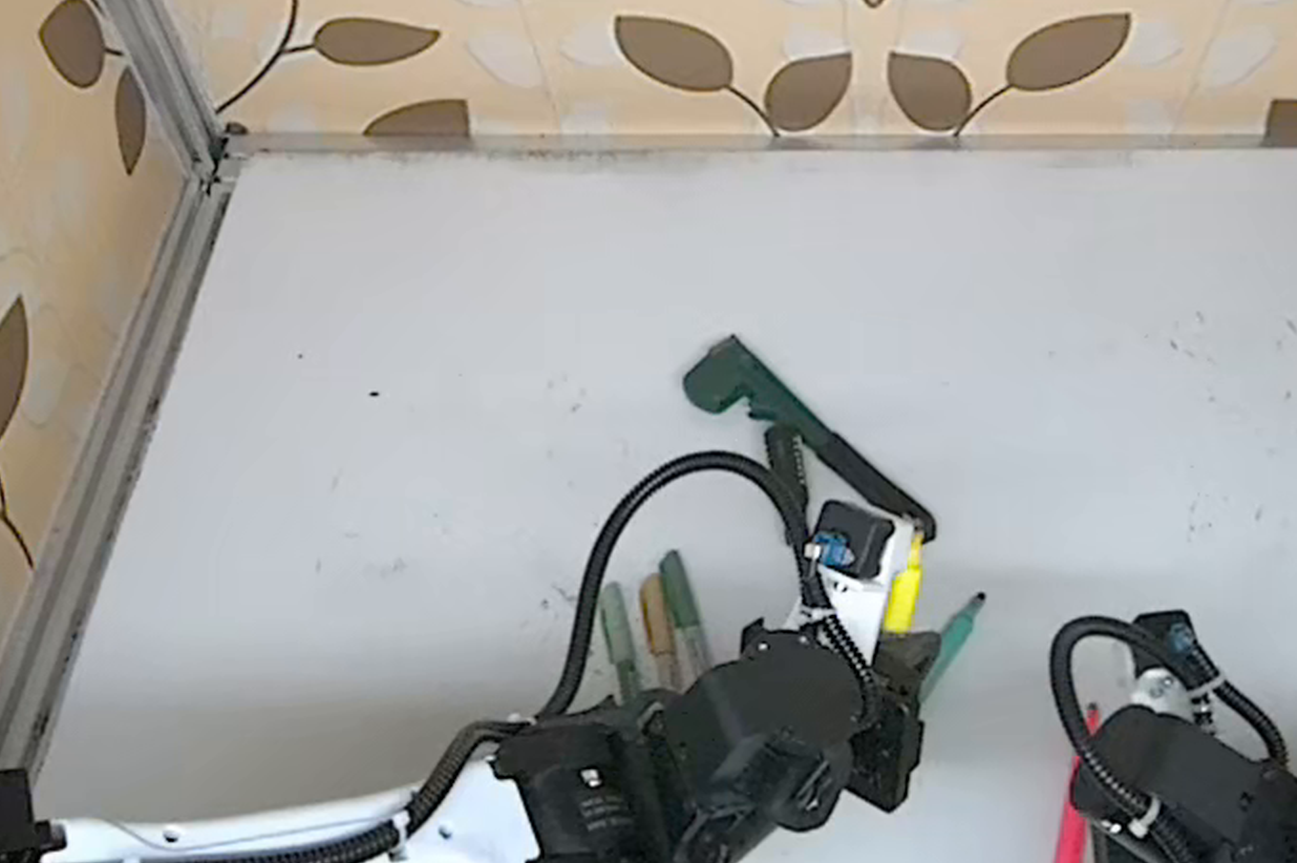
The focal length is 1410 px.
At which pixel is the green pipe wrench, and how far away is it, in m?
(730, 377), 1.055 m
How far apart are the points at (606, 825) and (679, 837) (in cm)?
3.2
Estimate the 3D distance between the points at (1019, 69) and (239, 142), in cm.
69.8
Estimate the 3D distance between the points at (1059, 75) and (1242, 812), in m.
0.727
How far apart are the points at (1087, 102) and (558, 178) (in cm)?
46.5
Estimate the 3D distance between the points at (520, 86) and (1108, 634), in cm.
73.8
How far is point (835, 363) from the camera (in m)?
1.080
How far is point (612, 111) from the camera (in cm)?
123.9
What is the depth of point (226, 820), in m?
0.510
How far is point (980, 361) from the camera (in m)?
1.087
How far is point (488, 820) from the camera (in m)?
0.553
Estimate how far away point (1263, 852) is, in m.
0.605
